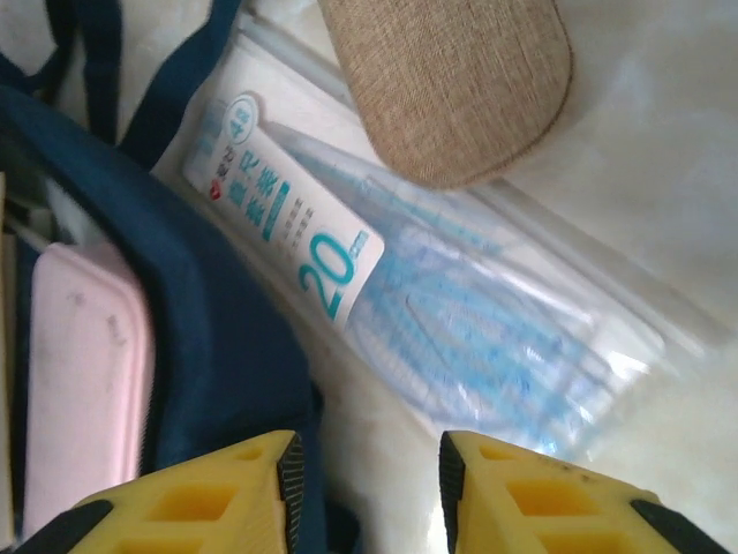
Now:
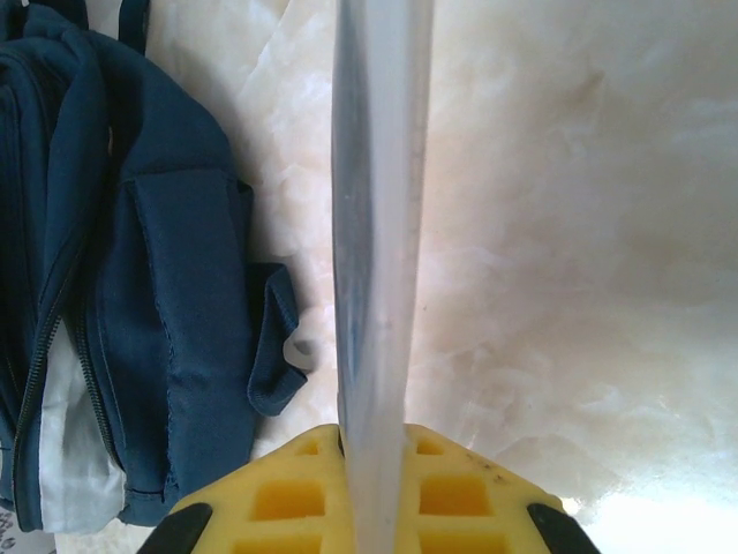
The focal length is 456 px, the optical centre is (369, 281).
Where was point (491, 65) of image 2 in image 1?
[717, 502]
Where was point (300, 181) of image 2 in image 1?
[398, 441]
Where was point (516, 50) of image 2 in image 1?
out of view
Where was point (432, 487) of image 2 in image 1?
on the gripper
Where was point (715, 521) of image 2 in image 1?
out of view
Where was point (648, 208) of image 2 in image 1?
out of view
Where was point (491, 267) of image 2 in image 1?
out of view
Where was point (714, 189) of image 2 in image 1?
out of view
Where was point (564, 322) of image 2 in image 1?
out of view
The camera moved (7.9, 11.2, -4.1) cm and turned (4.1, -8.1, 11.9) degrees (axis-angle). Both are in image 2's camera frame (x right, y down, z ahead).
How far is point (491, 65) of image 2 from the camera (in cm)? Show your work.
Match in image 1: (717, 502)
Lens distortion: small
Without the rotation = (717, 502) rotated by (-4.1, 8.1, -11.9) degrees = (900, 480)
Disparity in y = 480 - 65 = 415 px
Pixels from centre = 480 - 281 = 199 px
Depth = (focal length · move down - pixels from centre · move ahead) / disparity = (456 · 11.2 - 199 · (-4.1)) / 415 = (5107.2 - (-815.9)) / 415 = 5923.1 / 415 = 14.3 cm
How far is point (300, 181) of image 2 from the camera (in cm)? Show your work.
Match in image 1: (398, 441)
Lens distortion: small
Without the rotation = (398, 441) rotated by (-4.1, 8.1, -11.9) degrees = (503, 466)
Disparity in y = 466 - 181 = 285 px
Pixels from centre = 466 - 281 = 185 px
Depth = (focal length · move down - pixels from centre · move ahead) / disparity = (456 · 11.2 - 185 · (-4.1)) / 285 = (5107.2 - (-758.5)) / 285 = 5865.7 / 285 = 20.6 cm
